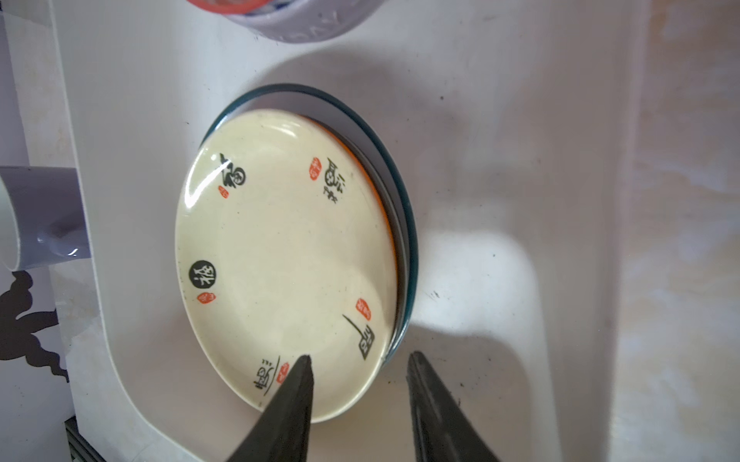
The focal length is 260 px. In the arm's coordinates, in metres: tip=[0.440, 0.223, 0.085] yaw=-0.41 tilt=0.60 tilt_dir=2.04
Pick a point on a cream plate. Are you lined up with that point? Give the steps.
Cream plate: pixel (286, 258)
Going straight down, the gripper lands at: (383, 336)
Offset right in the image: about -0.064 m
Offset up in the image: about 0.024 m
Image right, in the arm's axes = (cos(yaw), sin(yaw)) = (cos(-0.41), sin(-0.41)) = (0.917, -0.399)
Image up, in the arm's axes = (-sin(yaw), cos(yaw)) = (0.399, 0.917)
Move = offset right * image right + offset up * image up = -0.064 * (0.917, -0.399) + 0.024 * (0.399, 0.917) = (-0.049, 0.048) m
Target = tip + move = (0.440, 0.223) + (-0.049, 0.048) = (0.391, 0.271) m
Length of the move = sqrt((-0.049)^2 + 0.048^2) = 0.069 m
Lined up (within 0.02 m)? 0.069 >= 0.02, so no
